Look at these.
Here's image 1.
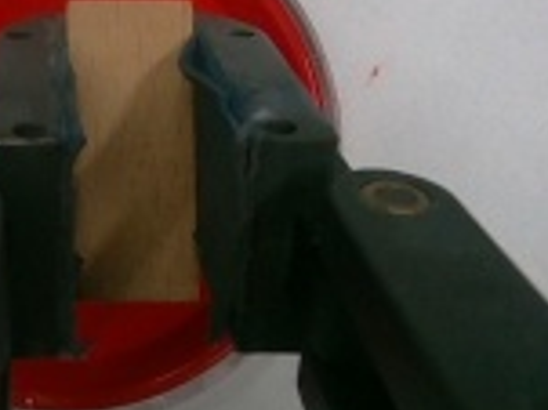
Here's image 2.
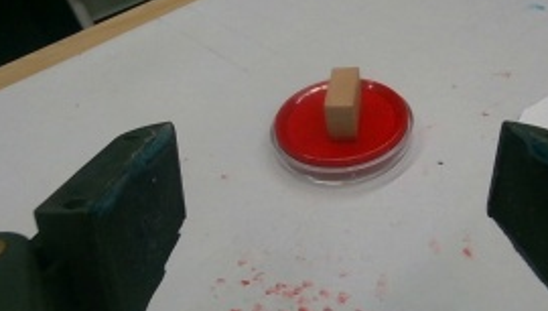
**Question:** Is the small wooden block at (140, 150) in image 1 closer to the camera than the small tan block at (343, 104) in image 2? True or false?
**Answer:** True

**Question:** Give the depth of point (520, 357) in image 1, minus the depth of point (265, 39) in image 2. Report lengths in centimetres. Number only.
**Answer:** -30.3

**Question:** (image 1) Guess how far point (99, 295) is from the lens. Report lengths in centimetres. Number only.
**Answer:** 10.3

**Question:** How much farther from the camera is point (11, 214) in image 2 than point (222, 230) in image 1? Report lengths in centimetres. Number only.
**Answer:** 18.0

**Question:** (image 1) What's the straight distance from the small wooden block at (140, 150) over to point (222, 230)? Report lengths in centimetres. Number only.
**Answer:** 1.7

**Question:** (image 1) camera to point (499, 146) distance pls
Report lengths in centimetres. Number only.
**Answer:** 13.6

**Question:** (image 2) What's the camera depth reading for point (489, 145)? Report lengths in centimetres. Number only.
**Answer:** 23.0

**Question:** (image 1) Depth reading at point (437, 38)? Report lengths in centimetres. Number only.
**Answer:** 13.4

